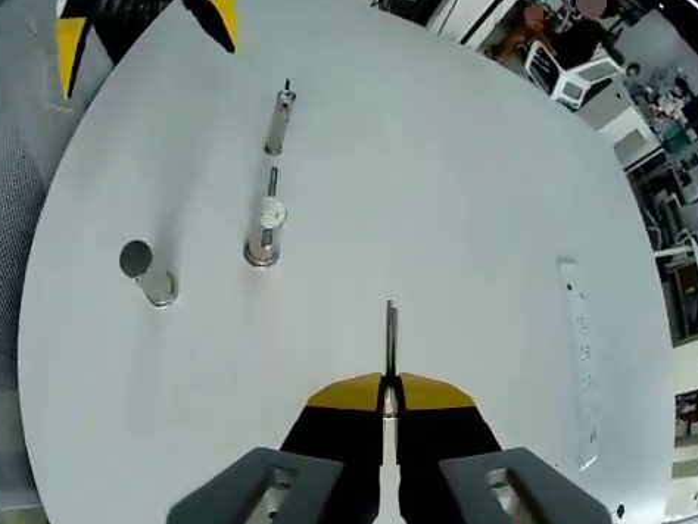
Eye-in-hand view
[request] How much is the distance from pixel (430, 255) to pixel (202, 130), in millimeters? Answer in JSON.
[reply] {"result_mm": 236}
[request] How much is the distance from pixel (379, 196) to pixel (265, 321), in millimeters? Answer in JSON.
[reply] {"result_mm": 148}
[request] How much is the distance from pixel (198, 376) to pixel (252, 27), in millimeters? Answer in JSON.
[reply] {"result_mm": 392}
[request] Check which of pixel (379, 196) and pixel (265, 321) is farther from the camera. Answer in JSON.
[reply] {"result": "pixel (379, 196)"}
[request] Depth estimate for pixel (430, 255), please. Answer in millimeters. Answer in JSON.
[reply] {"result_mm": 276}
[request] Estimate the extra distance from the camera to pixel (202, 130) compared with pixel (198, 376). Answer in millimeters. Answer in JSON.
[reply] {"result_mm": 56}
